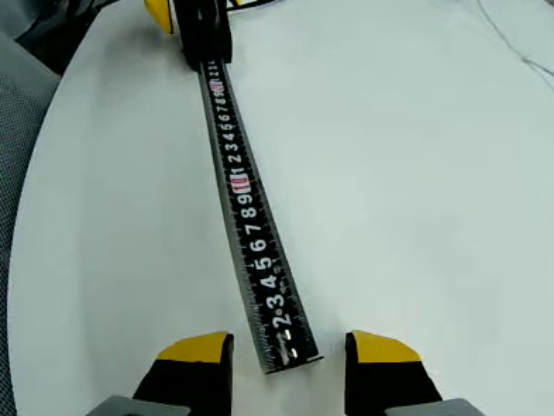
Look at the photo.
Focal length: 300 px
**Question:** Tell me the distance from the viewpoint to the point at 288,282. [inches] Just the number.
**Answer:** 6

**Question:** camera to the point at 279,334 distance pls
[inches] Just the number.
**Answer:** 5

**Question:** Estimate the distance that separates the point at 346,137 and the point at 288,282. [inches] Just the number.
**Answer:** 4

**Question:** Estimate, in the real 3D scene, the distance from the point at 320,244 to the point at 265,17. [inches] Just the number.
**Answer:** 11

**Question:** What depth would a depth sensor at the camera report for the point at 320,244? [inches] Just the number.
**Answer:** 6

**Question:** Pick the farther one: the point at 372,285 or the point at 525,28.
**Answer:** point at 525,28

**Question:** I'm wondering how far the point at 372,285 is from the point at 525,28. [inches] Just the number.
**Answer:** 19

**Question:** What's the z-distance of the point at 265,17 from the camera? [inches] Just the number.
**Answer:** 11

